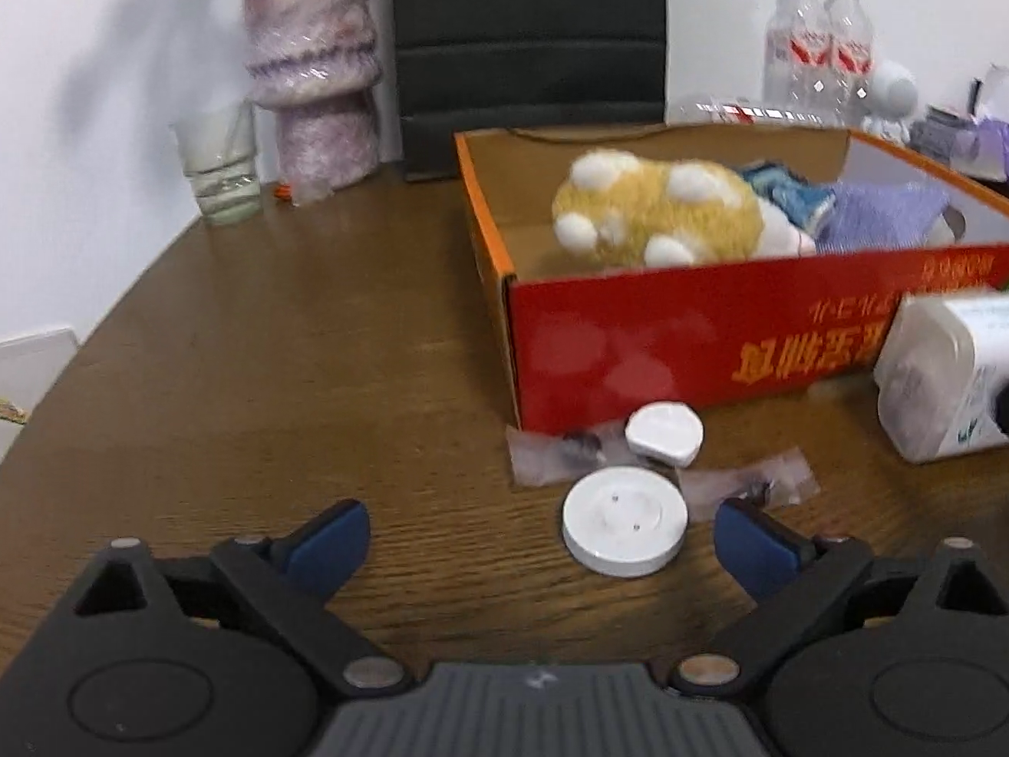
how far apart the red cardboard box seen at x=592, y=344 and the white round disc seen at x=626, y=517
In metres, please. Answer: Approx. 0.061 metres.
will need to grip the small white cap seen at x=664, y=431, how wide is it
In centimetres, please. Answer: Approx. 2.8 centimetres.
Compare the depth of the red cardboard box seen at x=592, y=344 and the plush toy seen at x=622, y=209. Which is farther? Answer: The plush toy.
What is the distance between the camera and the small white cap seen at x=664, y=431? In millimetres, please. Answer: Approx. 210 millimetres.
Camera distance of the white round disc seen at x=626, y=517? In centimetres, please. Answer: Approx. 18.2 centimetres.
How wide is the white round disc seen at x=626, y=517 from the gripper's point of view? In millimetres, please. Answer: Approx. 41 millimetres.
